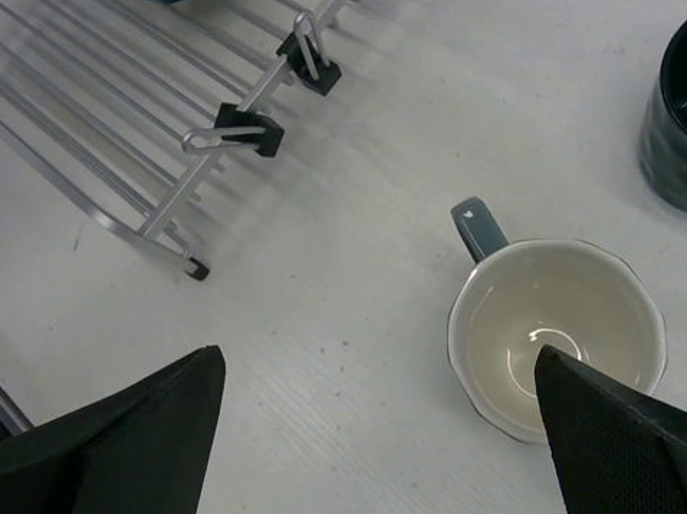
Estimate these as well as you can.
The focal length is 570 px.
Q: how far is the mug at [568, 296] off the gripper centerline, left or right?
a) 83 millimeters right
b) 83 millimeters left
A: a) 83 millimeters right
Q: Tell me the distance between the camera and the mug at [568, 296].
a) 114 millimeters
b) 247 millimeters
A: b) 247 millimeters
